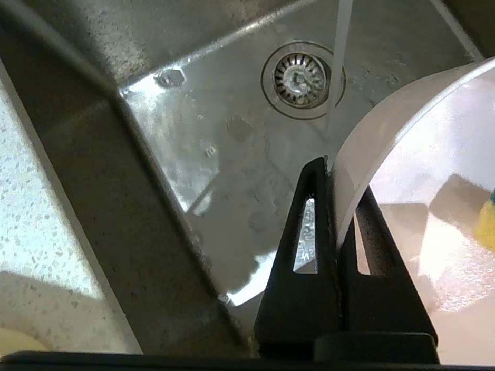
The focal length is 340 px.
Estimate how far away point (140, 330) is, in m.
0.229
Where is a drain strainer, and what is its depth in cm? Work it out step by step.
Pixel: (296, 69)
Edge pixels: (261, 76), (329, 82)
Span in pixels = sqrt((329 - 261)**2 + (82 - 76)**2) = 68 px
Real span ~ 9.6 cm
Depth = focal length * real span / span in pixels = 340 * 9.6 / 68 = 48.0 cm
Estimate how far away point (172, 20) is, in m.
0.409
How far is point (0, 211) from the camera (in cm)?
21.6
